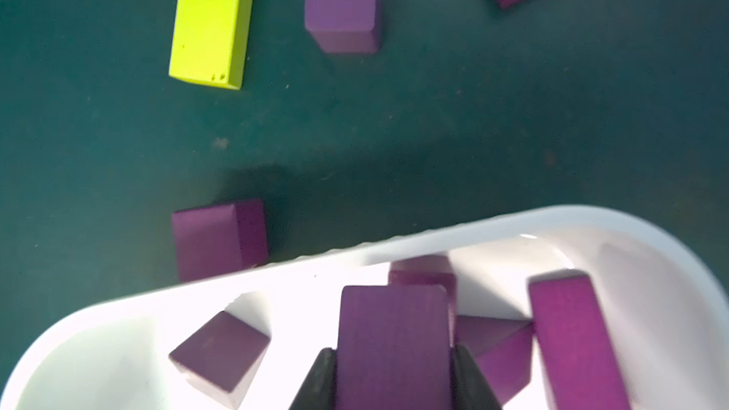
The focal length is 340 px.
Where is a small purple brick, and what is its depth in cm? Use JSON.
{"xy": [593, 405], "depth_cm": 14.2}
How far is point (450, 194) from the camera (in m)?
0.171
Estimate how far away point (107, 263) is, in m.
0.181
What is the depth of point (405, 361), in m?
0.079
